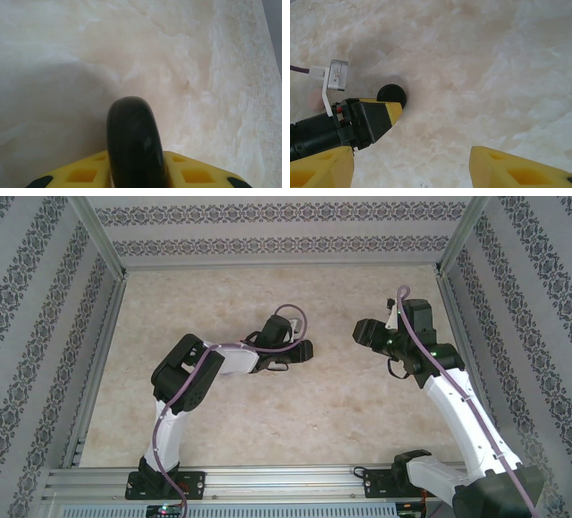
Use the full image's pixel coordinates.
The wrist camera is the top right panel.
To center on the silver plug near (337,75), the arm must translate left.
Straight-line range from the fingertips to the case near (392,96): 23.6 centimeters.
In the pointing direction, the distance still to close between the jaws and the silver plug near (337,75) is 18.5 centimeters.
